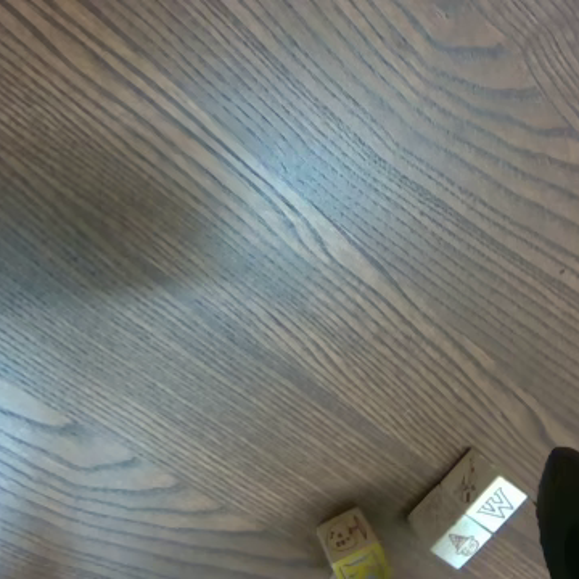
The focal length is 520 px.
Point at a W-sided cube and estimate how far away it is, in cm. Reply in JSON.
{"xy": [457, 517], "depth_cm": 30.2}
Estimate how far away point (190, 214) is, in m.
0.249
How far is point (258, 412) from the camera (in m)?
0.288
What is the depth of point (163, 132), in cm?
23.6
